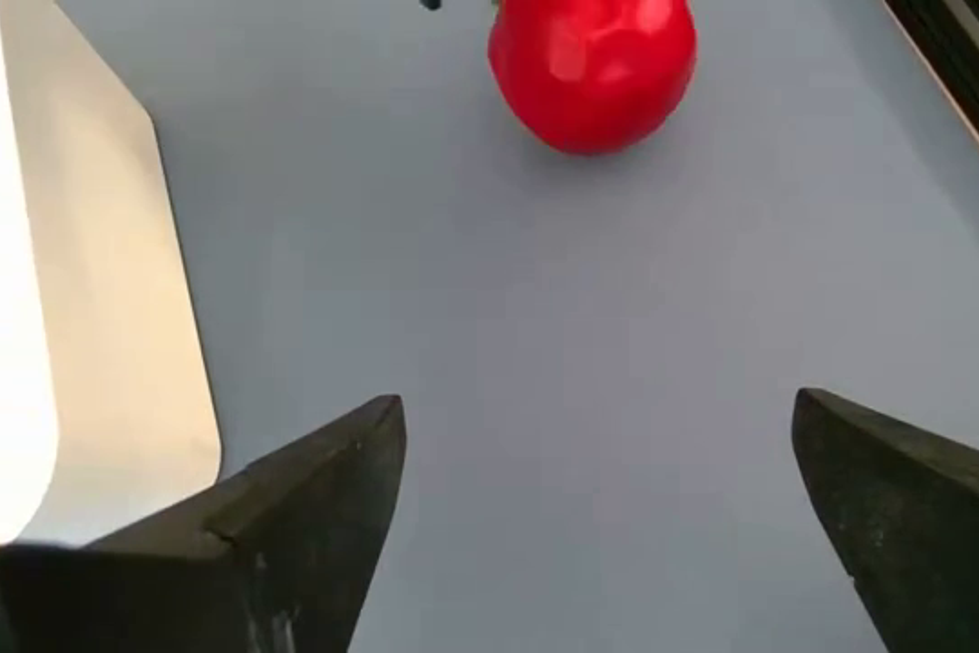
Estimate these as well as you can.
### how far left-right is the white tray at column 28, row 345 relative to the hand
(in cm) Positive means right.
-12.2

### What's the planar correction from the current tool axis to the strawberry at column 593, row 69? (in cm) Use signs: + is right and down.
(0.7, -6.6)

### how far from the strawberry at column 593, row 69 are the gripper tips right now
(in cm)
12.0

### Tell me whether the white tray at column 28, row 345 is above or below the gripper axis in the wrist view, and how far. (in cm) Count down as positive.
-0.7

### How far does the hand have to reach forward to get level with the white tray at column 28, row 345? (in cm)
2.2

